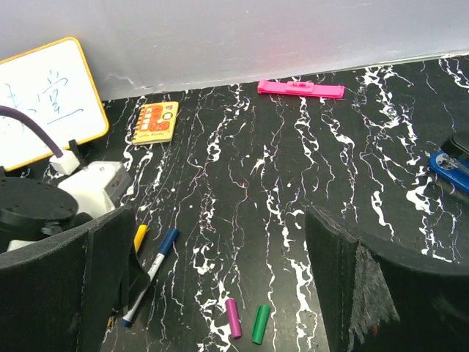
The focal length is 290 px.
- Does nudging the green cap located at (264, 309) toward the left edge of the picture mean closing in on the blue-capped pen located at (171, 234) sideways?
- yes
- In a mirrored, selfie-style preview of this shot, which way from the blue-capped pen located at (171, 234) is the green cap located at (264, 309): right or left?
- left
